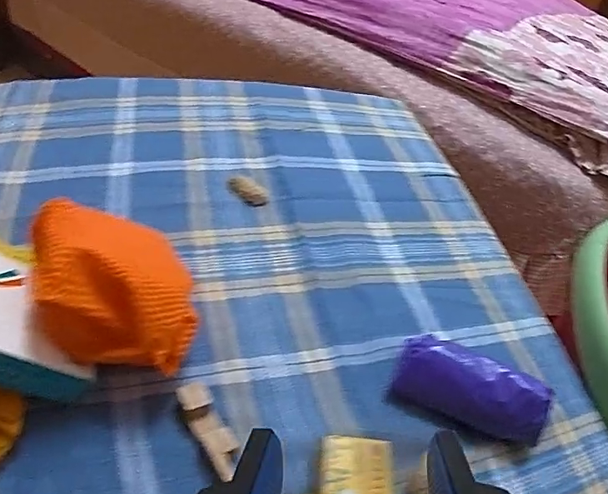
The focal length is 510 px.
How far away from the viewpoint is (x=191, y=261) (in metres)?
0.258

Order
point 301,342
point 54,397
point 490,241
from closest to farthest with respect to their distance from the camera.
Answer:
1. point 54,397
2. point 301,342
3. point 490,241

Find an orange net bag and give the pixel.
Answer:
(107, 286)

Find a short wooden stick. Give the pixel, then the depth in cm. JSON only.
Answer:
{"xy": [206, 428], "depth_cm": 18.9}

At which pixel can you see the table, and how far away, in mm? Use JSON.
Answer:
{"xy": [367, 177], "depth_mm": 347}

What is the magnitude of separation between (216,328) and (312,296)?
0.053 meters

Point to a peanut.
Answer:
[419,485]

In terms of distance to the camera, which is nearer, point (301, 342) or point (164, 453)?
point (164, 453)

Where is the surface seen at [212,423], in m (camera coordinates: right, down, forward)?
(-0.037, 0.068, 0.191)

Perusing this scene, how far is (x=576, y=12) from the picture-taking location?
1529mm

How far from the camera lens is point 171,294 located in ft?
0.617

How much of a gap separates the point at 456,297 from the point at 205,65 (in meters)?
0.787

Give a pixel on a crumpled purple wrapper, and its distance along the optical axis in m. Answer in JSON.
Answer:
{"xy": [470, 387], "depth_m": 0.207}

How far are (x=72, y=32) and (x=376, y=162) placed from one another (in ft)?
3.740

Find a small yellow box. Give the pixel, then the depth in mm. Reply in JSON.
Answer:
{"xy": [356, 493], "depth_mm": 168}

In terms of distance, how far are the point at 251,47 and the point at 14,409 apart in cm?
78.7

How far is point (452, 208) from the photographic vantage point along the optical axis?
34.2 centimetres

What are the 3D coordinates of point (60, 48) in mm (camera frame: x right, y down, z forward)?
(-669, -552, 1213)

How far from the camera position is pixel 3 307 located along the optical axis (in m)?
0.166

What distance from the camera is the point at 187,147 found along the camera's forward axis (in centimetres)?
33.0

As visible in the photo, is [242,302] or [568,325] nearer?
[242,302]

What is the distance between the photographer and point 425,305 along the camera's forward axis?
269 mm

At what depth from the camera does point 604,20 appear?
1671 mm
